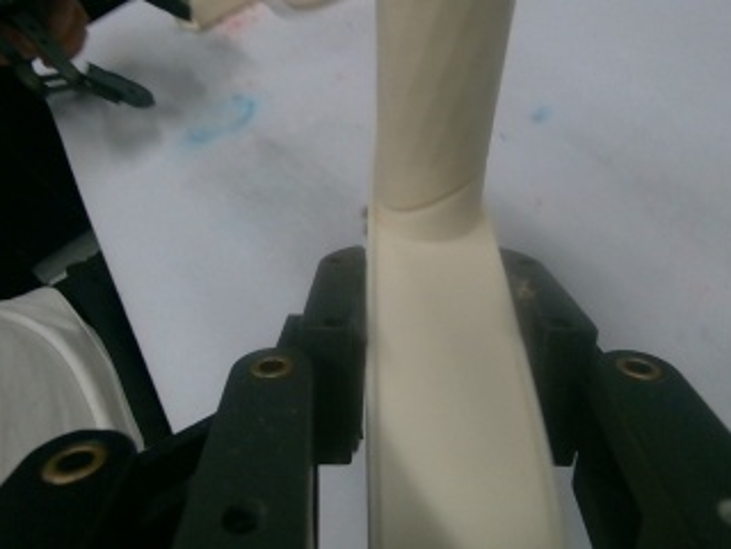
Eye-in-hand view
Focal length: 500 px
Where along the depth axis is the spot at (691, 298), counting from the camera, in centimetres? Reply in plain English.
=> The distance between the lens and the spot at (691, 298) is 17.6 centimetres.
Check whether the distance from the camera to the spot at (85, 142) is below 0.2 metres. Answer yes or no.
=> No.
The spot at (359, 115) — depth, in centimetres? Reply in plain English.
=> Relative to the camera, the spot at (359, 115) sits at a depth of 29.6 centimetres.
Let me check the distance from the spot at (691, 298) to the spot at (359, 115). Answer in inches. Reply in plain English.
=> The distance separating the spot at (691, 298) and the spot at (359, 115) is roughly 7.9 inches.
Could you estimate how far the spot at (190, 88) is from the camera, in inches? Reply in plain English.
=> The z-distance from the camera to the spot at (190, 88) is 14.9 inches.
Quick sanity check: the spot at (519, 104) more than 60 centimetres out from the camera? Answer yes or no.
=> No.
